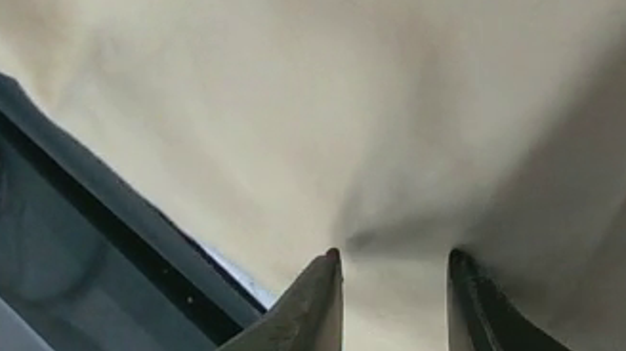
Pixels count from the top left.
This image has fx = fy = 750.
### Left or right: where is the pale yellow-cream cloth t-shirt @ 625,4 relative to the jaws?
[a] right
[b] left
a

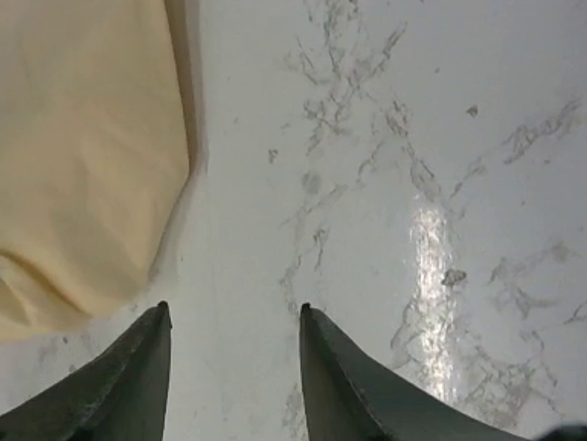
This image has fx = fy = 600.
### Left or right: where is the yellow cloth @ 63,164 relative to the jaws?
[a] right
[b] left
b

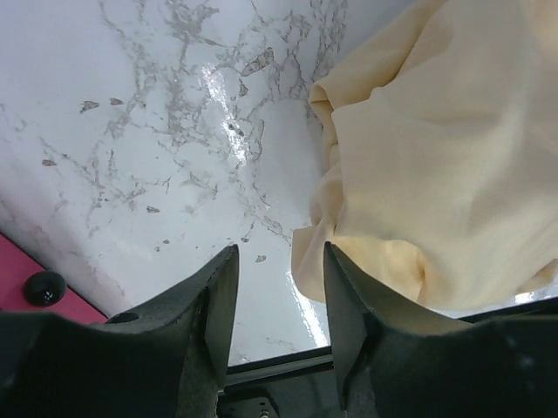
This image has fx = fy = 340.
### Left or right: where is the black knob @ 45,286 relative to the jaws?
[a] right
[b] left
b

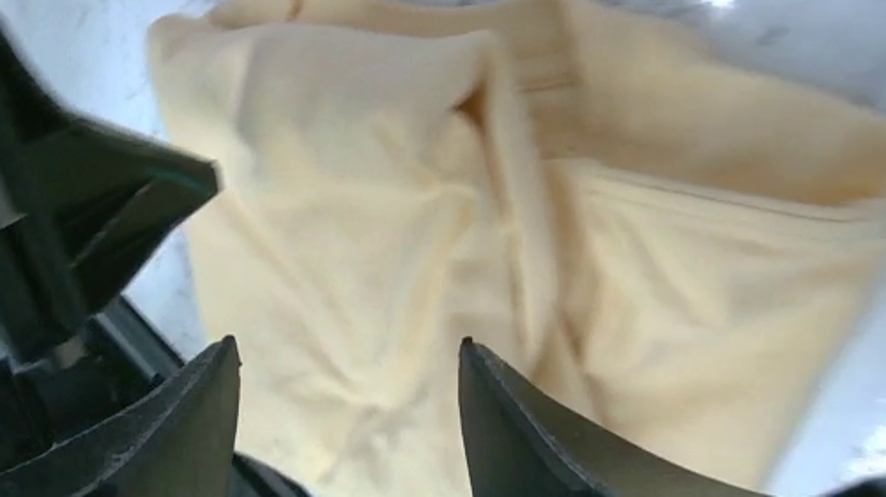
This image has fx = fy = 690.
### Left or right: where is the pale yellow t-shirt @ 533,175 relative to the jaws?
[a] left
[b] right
b

